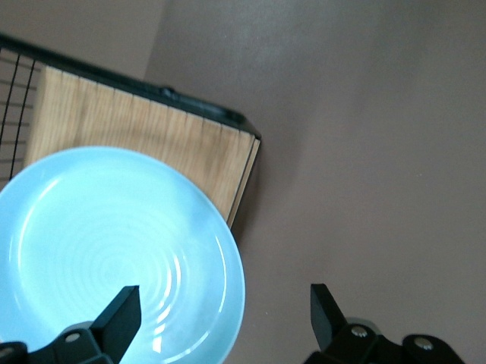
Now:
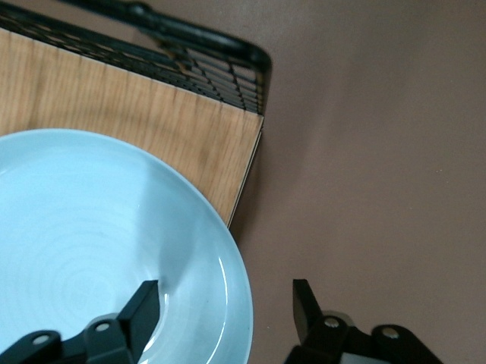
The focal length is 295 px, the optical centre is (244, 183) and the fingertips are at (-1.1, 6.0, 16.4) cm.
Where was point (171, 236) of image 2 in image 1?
[183, 229]
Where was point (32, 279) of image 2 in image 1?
[75, 260]
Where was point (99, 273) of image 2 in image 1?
[126, 256]
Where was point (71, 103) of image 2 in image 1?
[107, 125]
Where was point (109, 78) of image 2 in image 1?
[136, 106]
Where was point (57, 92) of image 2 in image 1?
[96, 116]
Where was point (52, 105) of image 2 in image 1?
[92, 127]
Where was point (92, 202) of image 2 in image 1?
[121, 201]
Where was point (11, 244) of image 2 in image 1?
[59, 234]
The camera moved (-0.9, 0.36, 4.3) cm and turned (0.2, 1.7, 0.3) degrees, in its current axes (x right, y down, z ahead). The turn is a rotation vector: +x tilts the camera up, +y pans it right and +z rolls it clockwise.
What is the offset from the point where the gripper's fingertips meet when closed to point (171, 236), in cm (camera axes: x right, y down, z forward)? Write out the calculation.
Same point in image 1: (183, 229)
Lens distortion: small
Corrected for the turn = (183, 229) rotated by (-0.2, -1.7, -0.3) degrees = (174, 231)
Disparity in y = 231 - 236 = -5 px, too small to triangulate
Depth by eye ≈ 15.4 cm
Right of the camera = (x - centre x) · depth / focal length = (171 - 244) · 15.4 / 295 = -3.8 cm
Down from the camera = (y - centre y) · depth / focal length = (236 - 183) · 15.4 / 295 = 2.8 cm
Offset = (right, down, depth) - fingertips = (-3.8, 2.8, 15.4) - (-1.1, 6.0, 16.4) = (-2.7, -3.2, -1.0) cm
Between the fingers? no
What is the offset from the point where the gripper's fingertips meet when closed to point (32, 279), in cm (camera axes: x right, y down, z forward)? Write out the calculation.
Same point in image 1: (75, 260)
Lens distortion: small
Corrected for the turn = (75, 260) rotated by (-0.2, -1.7, -0.3) degrees = (63, 263)
Disparity in x = 63 - 32 = 31 px
Pixels from centre = 63 - 244 = -181 px
Depth = (focal length · move right - pixels from centre · move ahead) / disparity = (295 · (-0.9) - (-181) · 4.3) / 31 = (-265.5 - (-778.3)) / 31 = 512.8 / 31 = 16.5 cm
Right of the camera ≈ -12.1 cm
Down from the camera ≈ 5.5 cm
Offset = (right, down, depth) - fingertips = (-12.1, 5.5, 16.5) - (-1.1, 6.0, 16.4) = (-11.0, -0.5, 0.1) cm
Between the fingers? no
